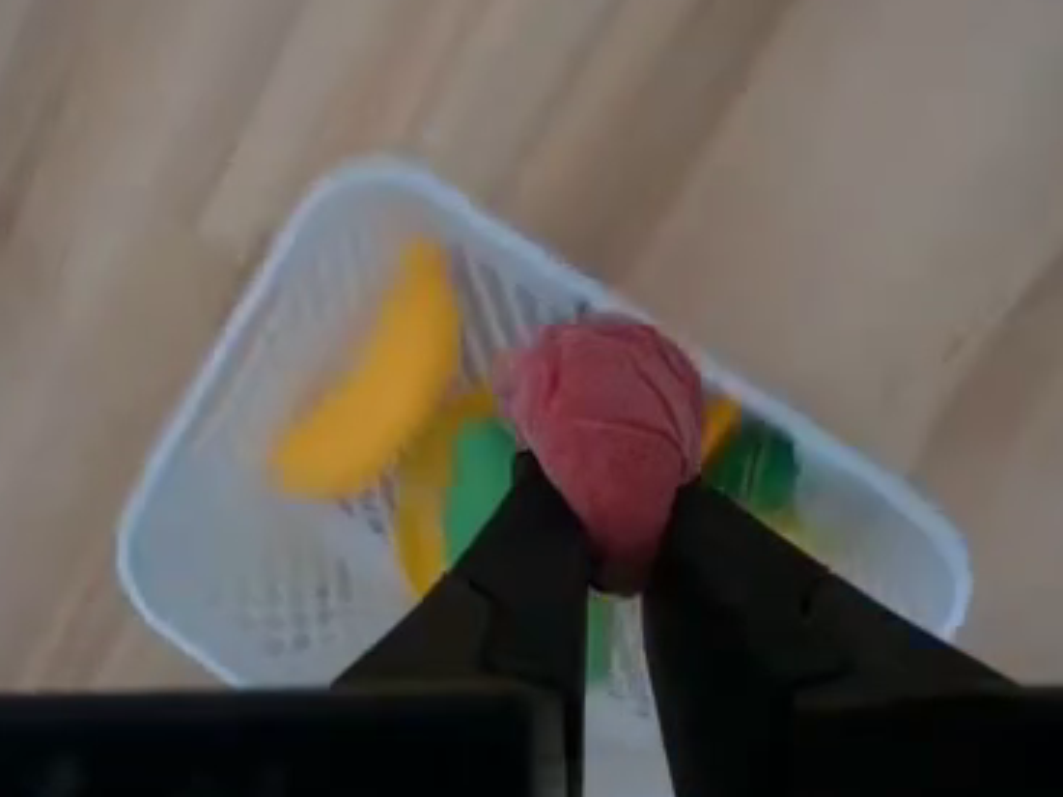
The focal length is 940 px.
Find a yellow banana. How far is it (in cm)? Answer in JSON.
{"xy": [337, 447], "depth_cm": 30.3}
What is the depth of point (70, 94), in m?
0.340
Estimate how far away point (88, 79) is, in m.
0.339
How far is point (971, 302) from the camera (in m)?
0.296
